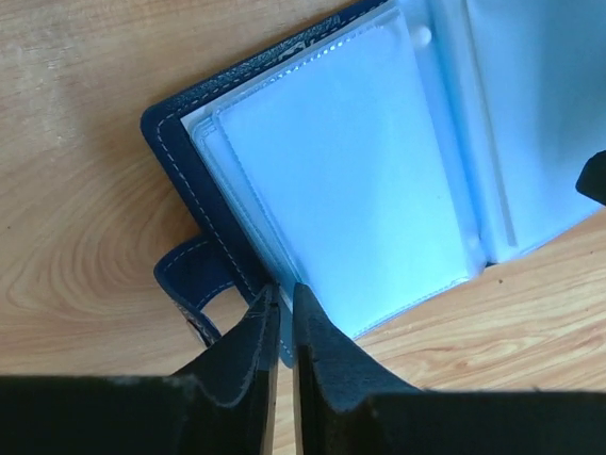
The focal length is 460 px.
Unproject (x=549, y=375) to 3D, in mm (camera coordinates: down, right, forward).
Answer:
(71, 118, 222)

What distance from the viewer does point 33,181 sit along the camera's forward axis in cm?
11.7

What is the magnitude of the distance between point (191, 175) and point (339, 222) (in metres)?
0.045

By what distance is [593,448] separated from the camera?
31mm

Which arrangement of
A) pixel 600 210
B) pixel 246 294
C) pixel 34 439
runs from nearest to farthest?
pixel 34 439 → pixel 246 294 → pixel 600 210

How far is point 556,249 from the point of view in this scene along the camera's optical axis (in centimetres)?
18.5

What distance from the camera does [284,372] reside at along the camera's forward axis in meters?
0.171

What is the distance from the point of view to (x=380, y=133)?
0.132 meters

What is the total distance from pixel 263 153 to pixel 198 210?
2.4cm

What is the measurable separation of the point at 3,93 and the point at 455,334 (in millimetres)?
174

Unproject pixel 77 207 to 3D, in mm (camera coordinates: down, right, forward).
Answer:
(-6, -61, 123)

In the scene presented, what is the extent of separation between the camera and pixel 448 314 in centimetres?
18.3

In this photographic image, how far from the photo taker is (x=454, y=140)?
0.141m

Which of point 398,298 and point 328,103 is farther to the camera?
point 398,298

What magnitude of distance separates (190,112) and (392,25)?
0.057m

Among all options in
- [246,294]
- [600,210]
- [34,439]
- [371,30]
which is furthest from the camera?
[600,210]

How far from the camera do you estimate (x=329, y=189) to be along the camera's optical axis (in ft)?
0.438

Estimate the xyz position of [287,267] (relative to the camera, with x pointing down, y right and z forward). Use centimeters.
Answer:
(1.2, -0.5, 14.0)

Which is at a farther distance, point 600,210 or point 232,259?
point 600,210

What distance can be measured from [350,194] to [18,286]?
0.099 metres

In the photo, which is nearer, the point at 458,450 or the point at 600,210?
the point at 458,450

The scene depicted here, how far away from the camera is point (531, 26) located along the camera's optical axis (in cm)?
13.1

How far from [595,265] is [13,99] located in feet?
0.714
